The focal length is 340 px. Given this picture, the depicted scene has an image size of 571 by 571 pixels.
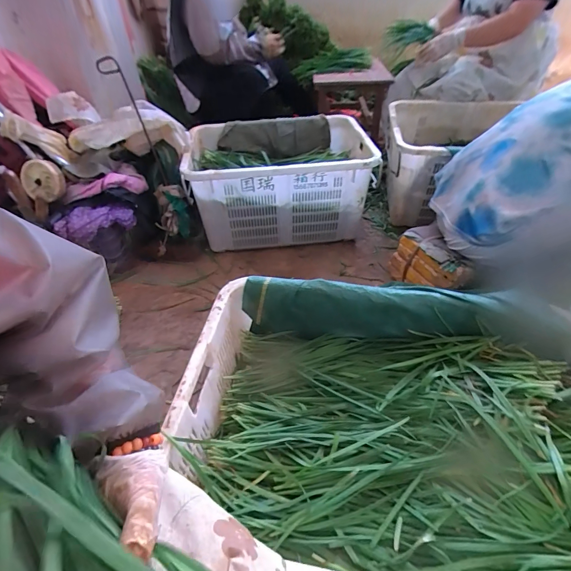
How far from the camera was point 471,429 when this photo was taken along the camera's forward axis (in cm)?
53.8

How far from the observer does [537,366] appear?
571 millimetres

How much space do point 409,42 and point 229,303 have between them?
1.589 meters

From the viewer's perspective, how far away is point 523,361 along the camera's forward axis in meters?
0.592

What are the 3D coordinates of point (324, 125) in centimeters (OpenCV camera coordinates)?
(15.5, -64.3, 135.3)

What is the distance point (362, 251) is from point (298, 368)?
735 mm

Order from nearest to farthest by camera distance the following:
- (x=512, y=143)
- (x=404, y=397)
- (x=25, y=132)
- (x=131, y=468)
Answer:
(x=131, y=468) < (x=404, y=397) < (x=512, y=143) < (x=25, y=132)

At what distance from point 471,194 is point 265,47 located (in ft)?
3.347

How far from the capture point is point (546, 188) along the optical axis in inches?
30.79

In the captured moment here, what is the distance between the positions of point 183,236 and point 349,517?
3.420 feet

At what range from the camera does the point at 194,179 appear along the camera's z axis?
1036 millimetres

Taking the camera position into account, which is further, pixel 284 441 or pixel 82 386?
pixel 284 441

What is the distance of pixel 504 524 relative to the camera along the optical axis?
45.2cm

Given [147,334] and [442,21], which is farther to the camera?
[442,21]

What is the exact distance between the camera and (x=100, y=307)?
31.5cm

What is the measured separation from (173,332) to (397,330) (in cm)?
66.2

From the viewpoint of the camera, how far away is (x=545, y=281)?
0.918 metres

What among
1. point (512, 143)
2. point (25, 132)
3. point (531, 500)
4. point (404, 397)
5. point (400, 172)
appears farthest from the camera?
point (400, 172)

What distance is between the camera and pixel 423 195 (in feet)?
4.133

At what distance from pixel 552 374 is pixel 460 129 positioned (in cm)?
128.6

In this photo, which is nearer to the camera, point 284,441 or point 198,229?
point 284,441

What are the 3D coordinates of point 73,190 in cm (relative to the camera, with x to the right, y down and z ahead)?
(-65.6, -29.5, 104.1)

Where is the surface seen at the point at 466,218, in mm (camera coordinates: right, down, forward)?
(473, -176, 880)
